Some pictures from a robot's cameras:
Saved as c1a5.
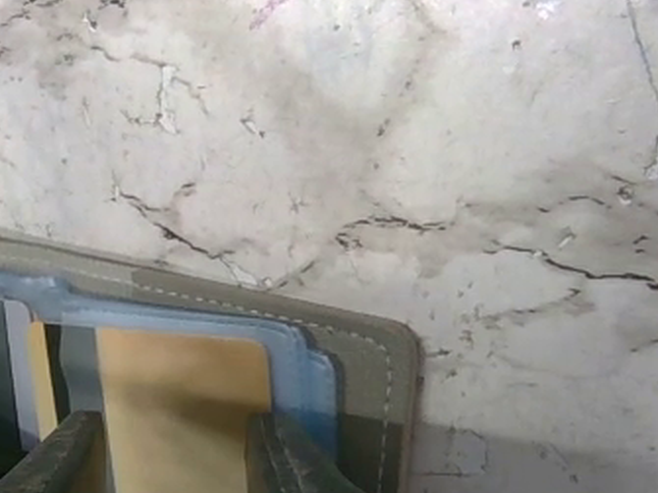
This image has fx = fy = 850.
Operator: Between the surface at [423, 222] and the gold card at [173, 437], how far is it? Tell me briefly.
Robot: roughly 6.6 cm
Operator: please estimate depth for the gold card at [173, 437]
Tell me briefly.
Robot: I'd estimate 16.1 cm.
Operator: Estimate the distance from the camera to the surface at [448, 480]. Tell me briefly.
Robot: 13.9 cm.
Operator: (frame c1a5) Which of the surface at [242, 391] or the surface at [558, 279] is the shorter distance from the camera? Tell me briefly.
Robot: The surface at [558, 279] is closest.
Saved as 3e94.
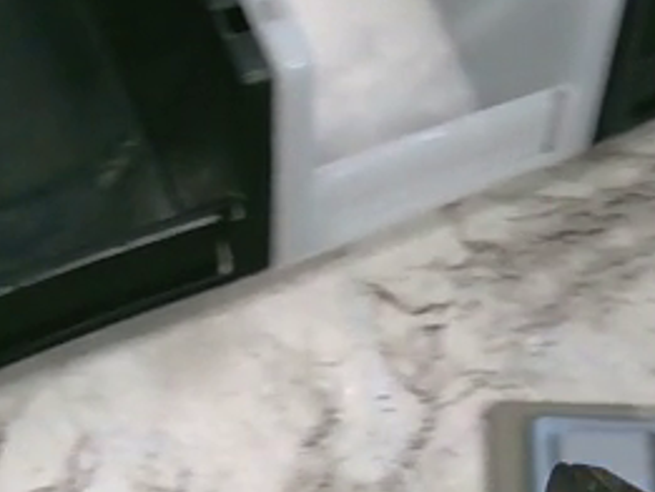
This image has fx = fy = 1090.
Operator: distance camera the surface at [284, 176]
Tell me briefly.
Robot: I'd estimate 30.0 cm.
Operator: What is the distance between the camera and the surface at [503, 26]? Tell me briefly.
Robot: Around 37.1 cm.
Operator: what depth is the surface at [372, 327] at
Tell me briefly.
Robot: Its depth is about 35.9 cm.
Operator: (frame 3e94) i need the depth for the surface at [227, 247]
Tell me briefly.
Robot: Roughly 30.3 cm from the viewpoint.
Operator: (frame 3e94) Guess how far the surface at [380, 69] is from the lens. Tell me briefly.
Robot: I'd estimate 38.3 cm.
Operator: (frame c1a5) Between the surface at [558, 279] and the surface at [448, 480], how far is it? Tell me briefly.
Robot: It comes to 3.8 cm.
